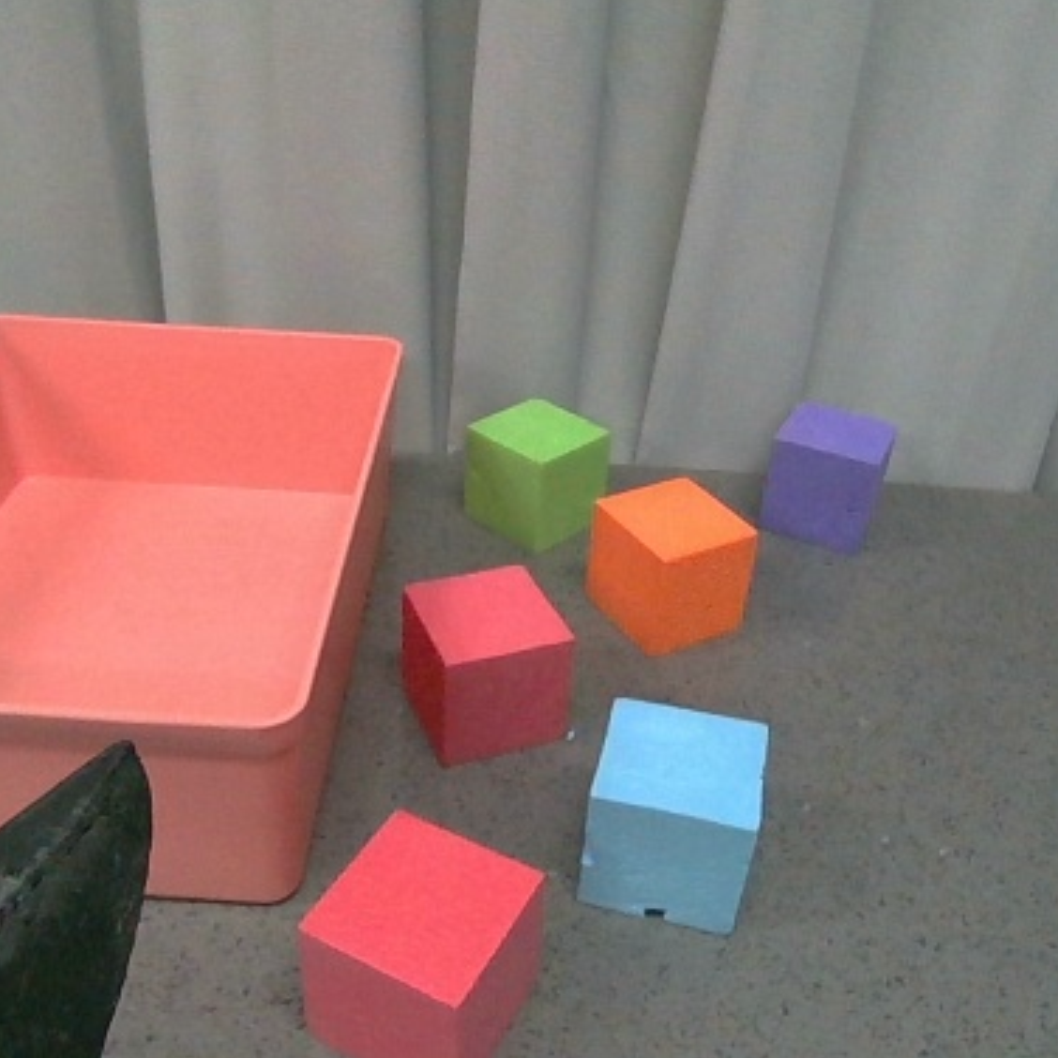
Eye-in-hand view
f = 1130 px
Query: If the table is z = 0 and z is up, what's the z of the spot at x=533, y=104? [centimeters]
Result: 22.8
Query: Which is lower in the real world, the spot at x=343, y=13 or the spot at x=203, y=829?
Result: spot at x=203, y=829
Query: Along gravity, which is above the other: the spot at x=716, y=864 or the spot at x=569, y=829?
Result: spot at x=716, y=864
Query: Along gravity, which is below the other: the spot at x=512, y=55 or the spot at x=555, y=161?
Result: spot at x=555, y=161
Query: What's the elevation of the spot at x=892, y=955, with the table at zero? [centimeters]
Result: 0.0
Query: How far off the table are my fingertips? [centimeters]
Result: 27.7
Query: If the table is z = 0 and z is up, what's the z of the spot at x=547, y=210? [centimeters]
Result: 16.9
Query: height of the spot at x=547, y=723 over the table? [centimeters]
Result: 1.6
